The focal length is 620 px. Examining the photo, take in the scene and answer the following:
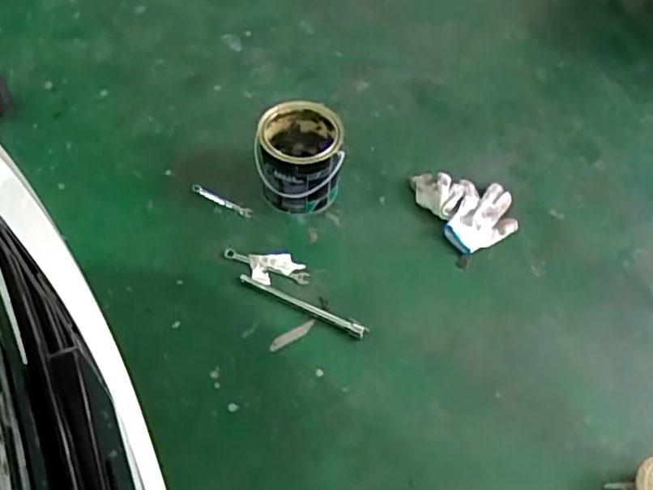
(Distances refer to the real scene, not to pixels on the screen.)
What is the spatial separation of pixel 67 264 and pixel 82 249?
0.65 metres

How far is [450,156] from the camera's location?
4.468 feet

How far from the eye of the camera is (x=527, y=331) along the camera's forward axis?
111.6 centimetres

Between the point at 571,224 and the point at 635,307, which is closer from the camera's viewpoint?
the point at 635,307

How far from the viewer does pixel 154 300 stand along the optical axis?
3.498ft

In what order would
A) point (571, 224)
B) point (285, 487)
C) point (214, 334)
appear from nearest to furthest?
point (285, 487), point (214, 334), point (571, 224)

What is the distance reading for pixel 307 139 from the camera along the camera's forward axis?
1229 mm

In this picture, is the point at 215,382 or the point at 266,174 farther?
the point at 266,174

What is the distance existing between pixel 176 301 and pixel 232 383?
0.18 m

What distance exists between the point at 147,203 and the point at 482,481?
2.521ft

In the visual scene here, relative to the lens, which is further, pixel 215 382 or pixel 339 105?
pixel 339 105

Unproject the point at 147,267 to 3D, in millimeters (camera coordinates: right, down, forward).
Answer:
(-320, 40, 1111)

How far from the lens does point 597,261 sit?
1.25 metres

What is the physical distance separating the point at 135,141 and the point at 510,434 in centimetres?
86.4

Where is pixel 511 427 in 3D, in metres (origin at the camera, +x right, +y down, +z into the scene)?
(0.307, 0.303, 1.030)

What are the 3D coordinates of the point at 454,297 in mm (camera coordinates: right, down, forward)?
(238, 97, 1156)

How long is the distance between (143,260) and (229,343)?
22.1cm

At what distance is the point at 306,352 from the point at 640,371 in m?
0.59

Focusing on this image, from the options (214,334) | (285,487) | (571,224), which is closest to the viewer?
(285,487)

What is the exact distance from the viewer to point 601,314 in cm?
115.4

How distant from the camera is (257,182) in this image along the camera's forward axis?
1.21 meters

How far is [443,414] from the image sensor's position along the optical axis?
103.2cm

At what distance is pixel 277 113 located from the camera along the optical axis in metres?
1.15
